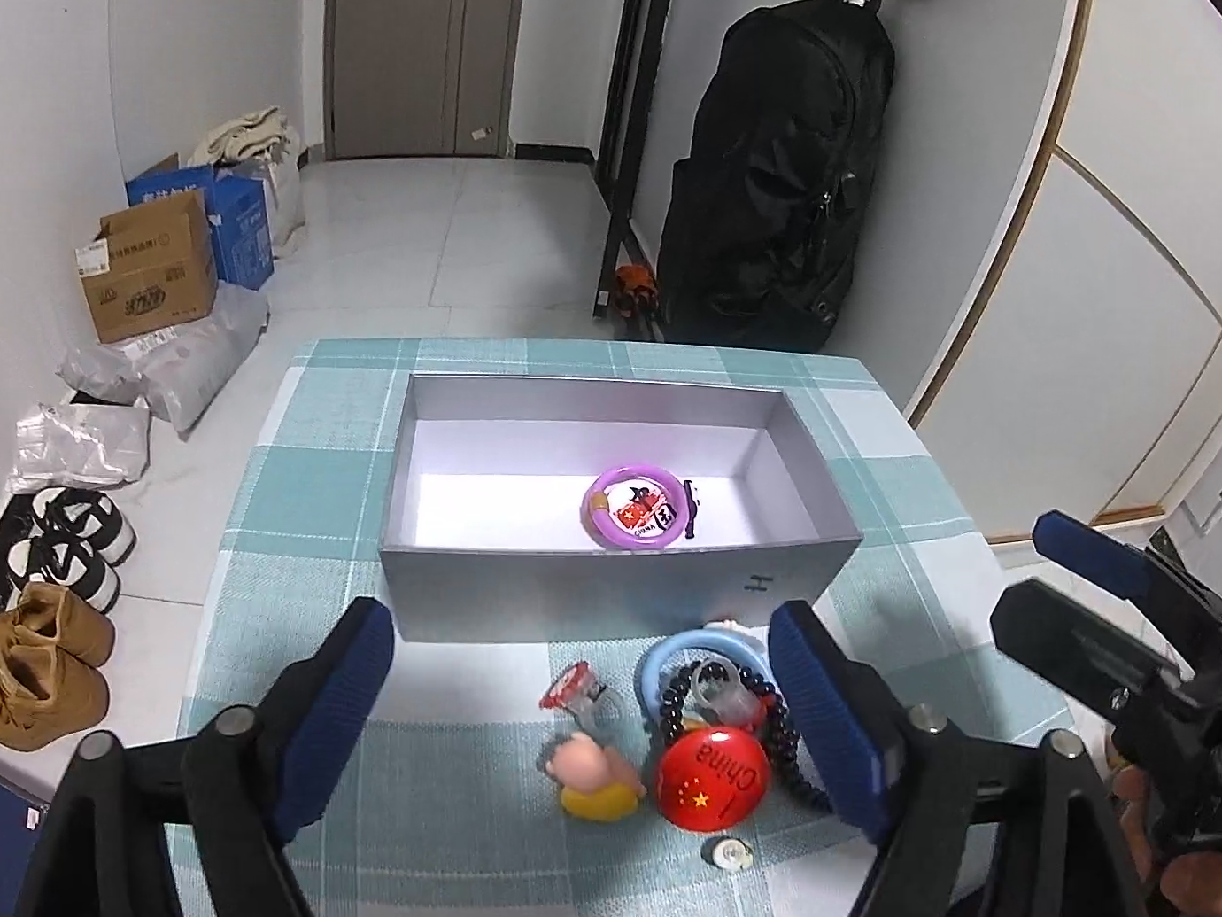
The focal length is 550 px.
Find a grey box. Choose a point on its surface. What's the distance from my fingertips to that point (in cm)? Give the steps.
Where the fingertips would meet: at (576, 610), depth ≈ 13.1 cm
Grey box: at (507, 465), depth ≈ 27.2 cm
Forward = object depth − fingertip depth = 27.2 − 13.1 = 14.1 cm
Right of the fingertips ≈ -3.5 cm
Down from the fingertips ≈ -3.6 cm
Distance = √(forward² + right² + down²) = √(14.1² + (-3.5)² + (-3.6)²) = 15.0 cm
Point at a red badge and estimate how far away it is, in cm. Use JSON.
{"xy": [714, 777], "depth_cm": 16.7}
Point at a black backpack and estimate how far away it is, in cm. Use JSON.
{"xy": [773, 185], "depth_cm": 44.5}
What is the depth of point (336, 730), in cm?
7.6
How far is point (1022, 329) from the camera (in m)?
0.398
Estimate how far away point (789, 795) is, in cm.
17.5
